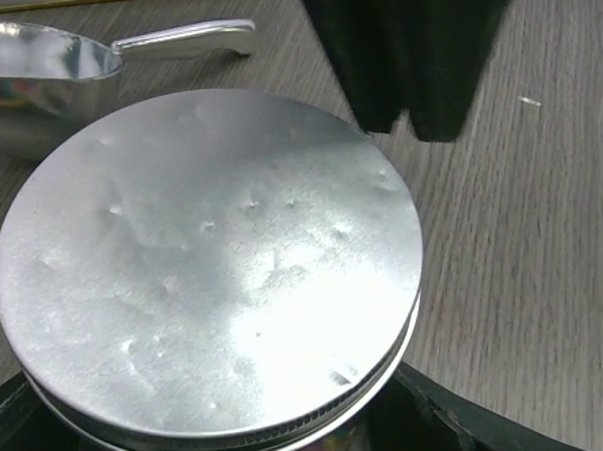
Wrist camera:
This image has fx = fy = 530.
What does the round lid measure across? roughly 7.6 cm
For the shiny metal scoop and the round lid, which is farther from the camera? My answer is the shiny metal scoop.
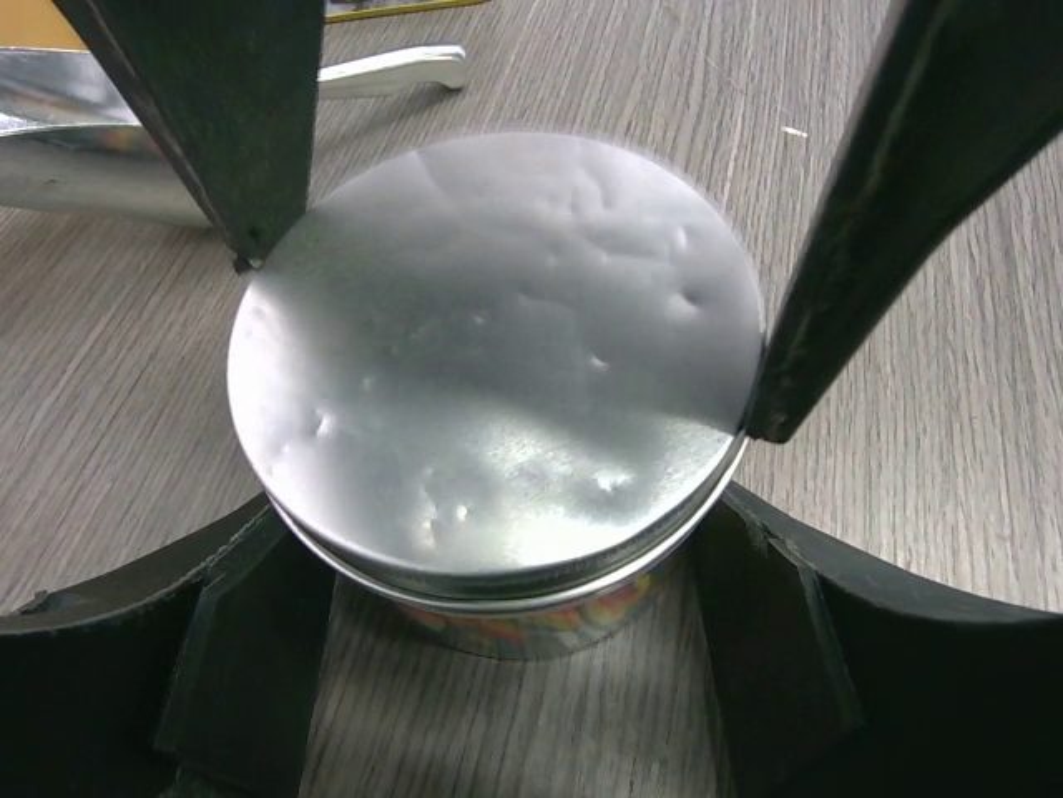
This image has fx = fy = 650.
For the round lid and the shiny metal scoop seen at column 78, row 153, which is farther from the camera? My answer is the shiny metal scoop.
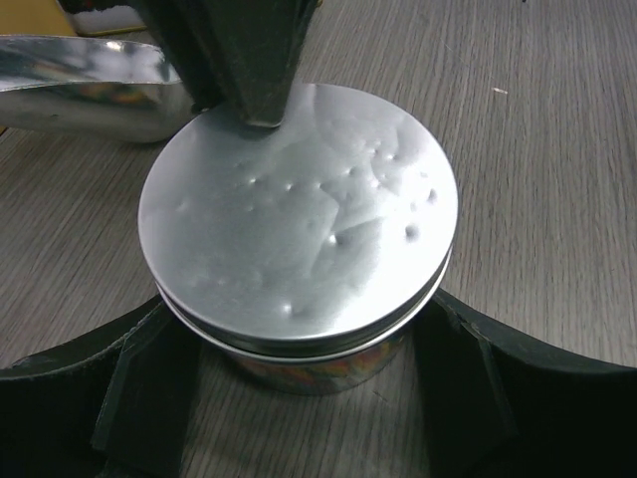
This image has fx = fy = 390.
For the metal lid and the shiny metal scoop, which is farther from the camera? My answer is the shiny metal scoop.
